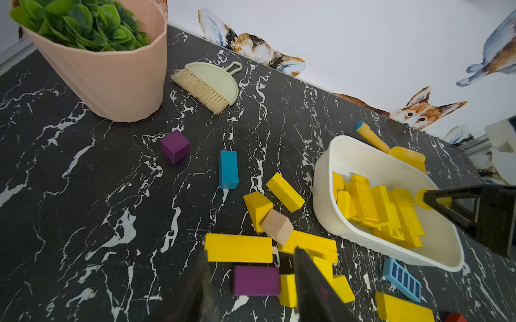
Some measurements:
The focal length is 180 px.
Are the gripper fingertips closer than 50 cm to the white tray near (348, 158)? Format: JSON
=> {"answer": true}
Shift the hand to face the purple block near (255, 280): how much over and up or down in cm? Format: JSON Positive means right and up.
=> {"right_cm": 0.4, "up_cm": -13.7}
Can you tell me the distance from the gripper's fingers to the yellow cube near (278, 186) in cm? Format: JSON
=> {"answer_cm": 19.0}
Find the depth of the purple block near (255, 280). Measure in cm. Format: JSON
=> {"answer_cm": 22.0}
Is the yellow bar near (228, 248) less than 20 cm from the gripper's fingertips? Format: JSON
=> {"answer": true}
